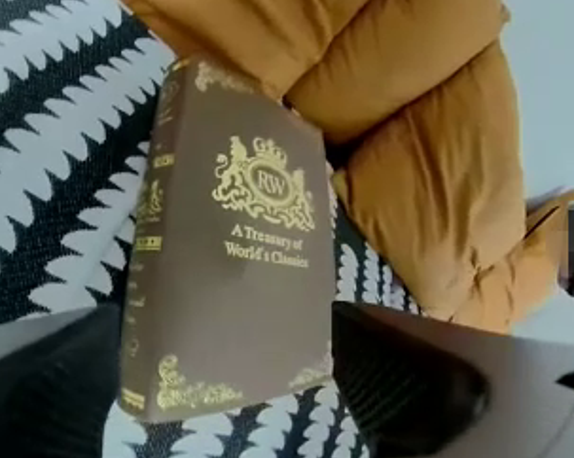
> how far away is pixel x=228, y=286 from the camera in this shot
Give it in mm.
163mm.
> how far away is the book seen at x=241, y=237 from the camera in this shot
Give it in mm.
175mm.
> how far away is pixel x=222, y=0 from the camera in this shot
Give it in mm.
202mm.
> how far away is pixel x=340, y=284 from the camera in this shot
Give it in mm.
353mm.
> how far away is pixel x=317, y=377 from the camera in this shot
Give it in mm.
209mm.
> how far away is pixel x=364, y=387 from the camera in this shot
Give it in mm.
85mm.
